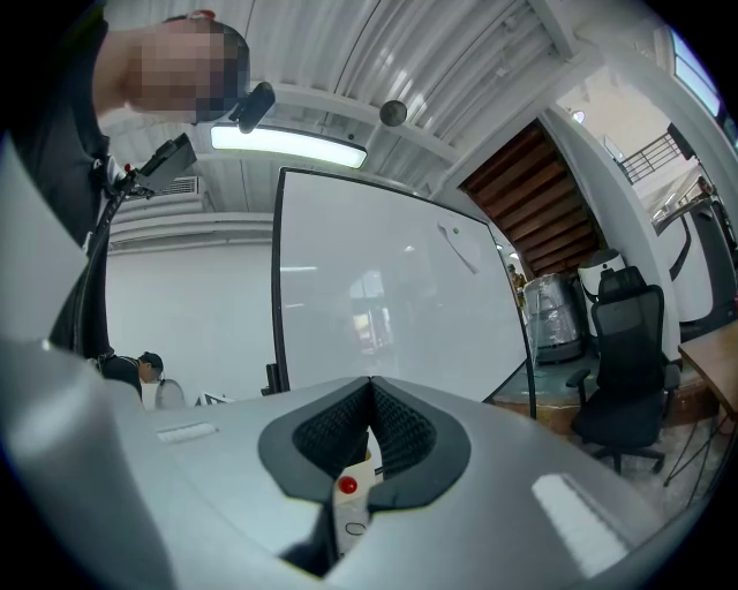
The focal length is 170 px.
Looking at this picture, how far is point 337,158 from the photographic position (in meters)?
1.20

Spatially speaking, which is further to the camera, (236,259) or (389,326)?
(236,259)

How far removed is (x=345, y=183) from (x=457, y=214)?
0.61 m

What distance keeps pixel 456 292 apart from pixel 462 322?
11.7cm

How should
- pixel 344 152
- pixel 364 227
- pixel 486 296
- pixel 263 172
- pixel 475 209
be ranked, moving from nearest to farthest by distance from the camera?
1. pixel 364 227
2. pixel 486 296
3. pixel 344 152
4. pixel 263 172
5. pixel 475 209

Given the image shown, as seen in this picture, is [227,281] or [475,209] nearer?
[227,281]

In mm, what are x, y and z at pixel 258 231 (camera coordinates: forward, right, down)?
(2040, -1500, -838)

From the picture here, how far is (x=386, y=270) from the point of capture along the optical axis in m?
0.51

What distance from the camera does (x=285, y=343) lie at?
1.110ft

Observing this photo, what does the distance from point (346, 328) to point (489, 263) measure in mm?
853

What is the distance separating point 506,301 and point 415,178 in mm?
1862

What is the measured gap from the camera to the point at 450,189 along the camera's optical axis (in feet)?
5.92

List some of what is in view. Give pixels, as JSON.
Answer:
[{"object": "person", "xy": [143, 368]}]

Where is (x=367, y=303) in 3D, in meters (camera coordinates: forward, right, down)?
(0.453, -0.008, 0.027)

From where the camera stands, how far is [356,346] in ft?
1.34

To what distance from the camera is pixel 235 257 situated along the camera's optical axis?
192.4 cm

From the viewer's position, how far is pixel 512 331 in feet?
2.52

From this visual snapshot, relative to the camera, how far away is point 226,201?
1.64 metres
